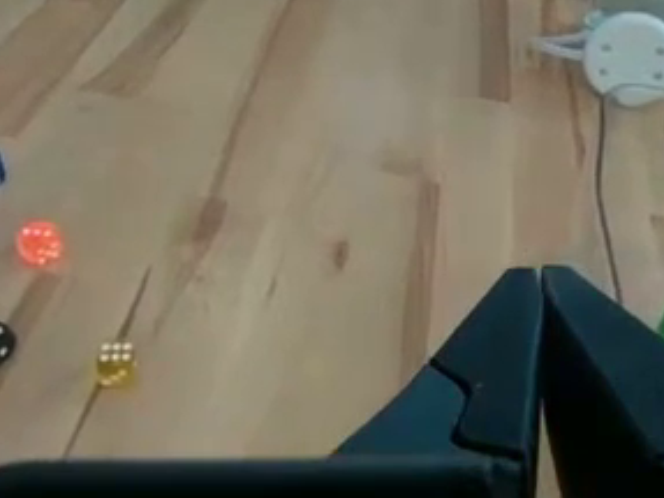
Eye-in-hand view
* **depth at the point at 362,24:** 0.539 meters
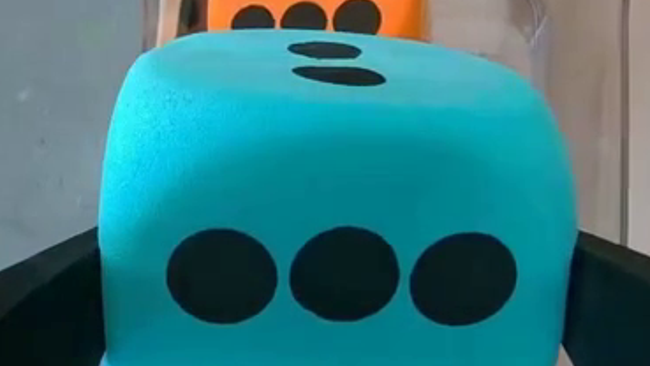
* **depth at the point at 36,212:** 1.256 meters
